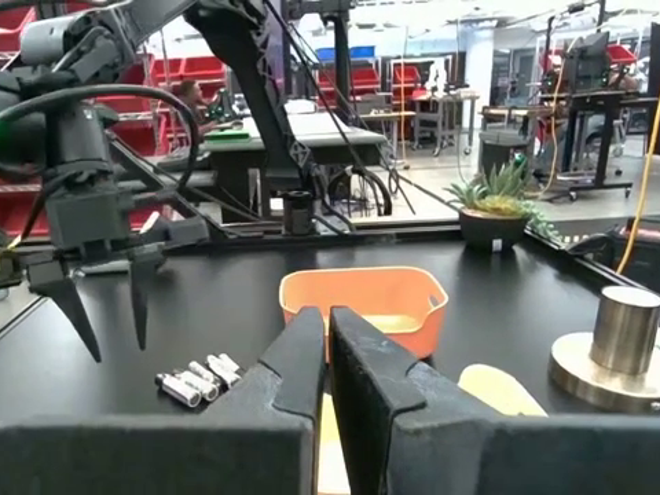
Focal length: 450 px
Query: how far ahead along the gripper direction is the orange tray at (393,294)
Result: 37.0cm
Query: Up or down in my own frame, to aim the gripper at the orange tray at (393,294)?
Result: down
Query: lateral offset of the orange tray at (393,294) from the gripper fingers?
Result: right: 12.5cm
